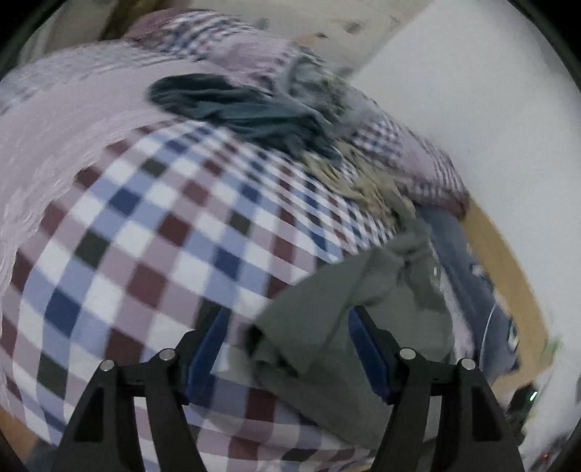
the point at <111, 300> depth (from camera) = 0.112 m.
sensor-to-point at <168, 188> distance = 0.178 m.
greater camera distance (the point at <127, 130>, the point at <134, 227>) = The point at <127, 130>.
